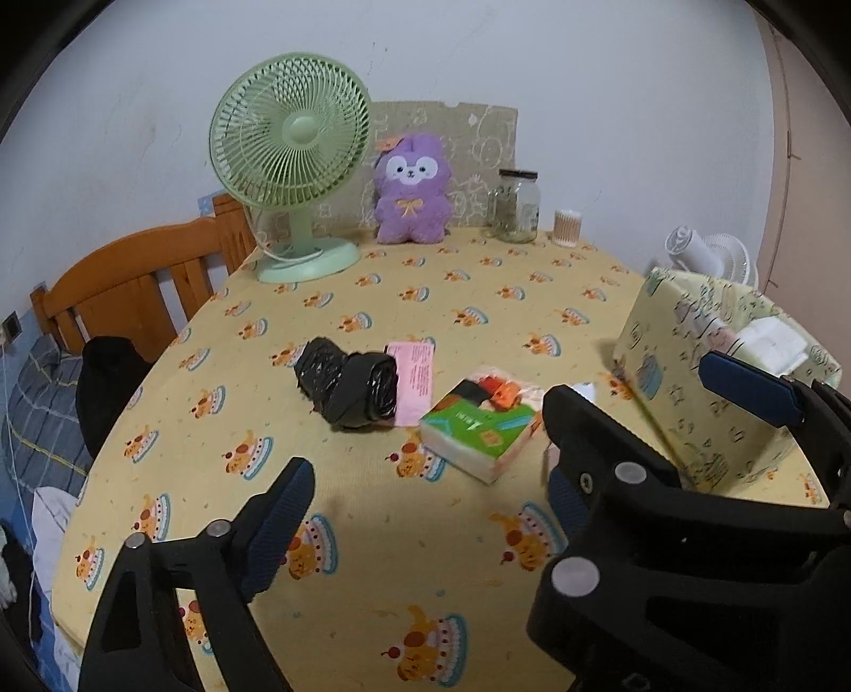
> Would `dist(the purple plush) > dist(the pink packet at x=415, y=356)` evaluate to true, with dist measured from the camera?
yes
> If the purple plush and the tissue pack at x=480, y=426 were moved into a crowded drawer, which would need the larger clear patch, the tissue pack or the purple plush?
the purple plush
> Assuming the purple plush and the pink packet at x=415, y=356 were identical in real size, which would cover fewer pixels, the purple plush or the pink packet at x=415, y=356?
the purple plush
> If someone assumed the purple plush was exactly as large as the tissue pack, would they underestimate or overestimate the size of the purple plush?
underestimate
